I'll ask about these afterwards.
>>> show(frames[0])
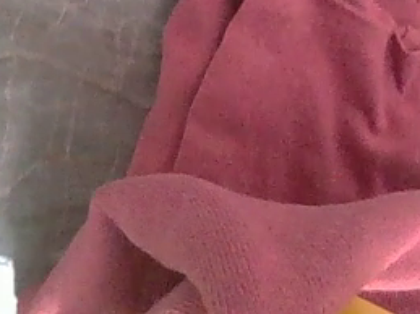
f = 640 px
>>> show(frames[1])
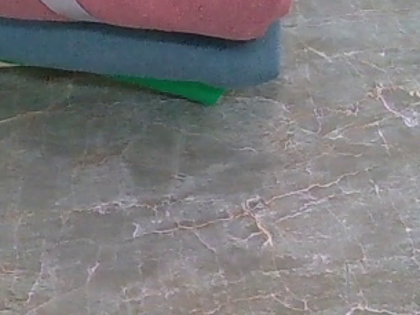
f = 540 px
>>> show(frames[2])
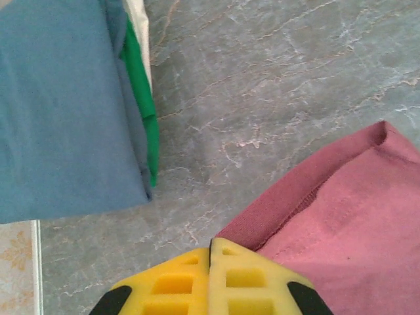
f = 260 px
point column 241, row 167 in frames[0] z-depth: 22.4 cm.
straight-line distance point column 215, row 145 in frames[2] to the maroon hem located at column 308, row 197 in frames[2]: 9.6 cm.
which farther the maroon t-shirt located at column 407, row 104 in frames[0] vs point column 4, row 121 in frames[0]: The maroon t-shirt located at column 407, row 104 in frames[0].
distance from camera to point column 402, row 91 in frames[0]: 24.1 cm.
